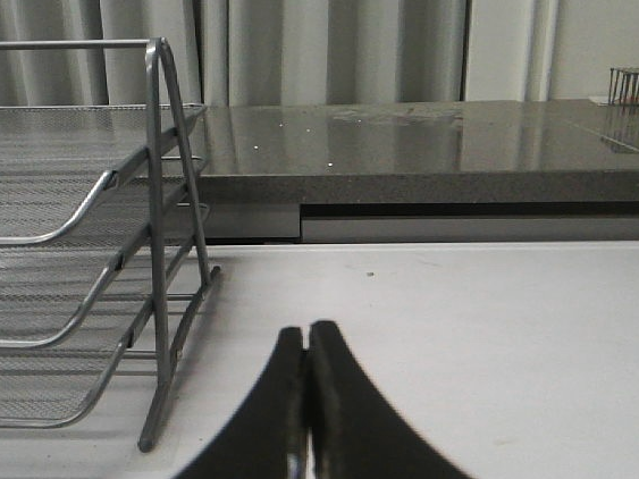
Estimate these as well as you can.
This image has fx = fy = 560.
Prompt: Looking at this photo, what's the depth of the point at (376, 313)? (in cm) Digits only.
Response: 55.0

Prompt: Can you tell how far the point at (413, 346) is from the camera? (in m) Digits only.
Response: 0.497

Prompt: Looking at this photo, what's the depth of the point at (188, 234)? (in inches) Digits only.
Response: 22.6

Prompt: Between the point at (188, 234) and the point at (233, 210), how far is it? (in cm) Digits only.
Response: 13.3

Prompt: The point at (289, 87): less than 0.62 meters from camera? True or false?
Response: false

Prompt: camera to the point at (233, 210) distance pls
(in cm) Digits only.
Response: 70.1

